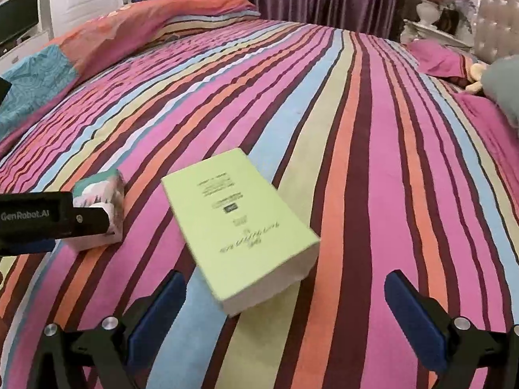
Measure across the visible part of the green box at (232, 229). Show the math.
Real size: about 5.3 cm
Edges: (190, 250), (286, 203)
Size in the image = sqrt((286 - 190)^2 + (250 - 203)^2) = 107 px
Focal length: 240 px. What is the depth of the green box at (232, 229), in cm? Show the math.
Depth = focal length * real size / size in the image = 240 * 5.3 / 107 = 11.9 cm
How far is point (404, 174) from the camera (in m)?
0.227
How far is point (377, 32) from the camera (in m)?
1.857
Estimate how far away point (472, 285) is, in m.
0.144
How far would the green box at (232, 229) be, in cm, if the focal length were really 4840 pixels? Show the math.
Depth = focal length * real size / size in the image = 4840 * 5.3 / 107 = 239.7 cm
